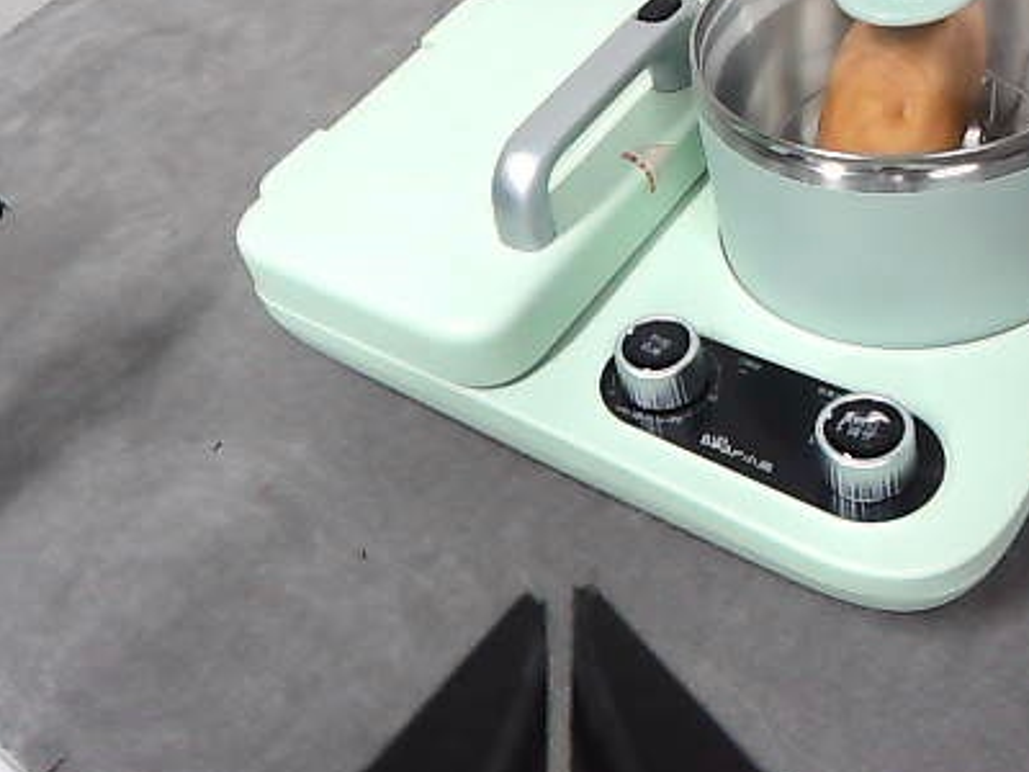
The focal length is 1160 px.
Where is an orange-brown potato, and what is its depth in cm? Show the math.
Position in the image: (901, 99)
Edge pixels: (829, 78), (981, 78)
Size in pixels = 981 − 829 = 152 px
Physical size ≈ 5.5 cm
Depth = focal length × physical size ÷ size in pixels = 1160 × 5.5 ÷ 152 = 42.0 cm
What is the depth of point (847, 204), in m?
0.39
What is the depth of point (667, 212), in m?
0.50
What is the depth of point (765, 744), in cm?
40.4
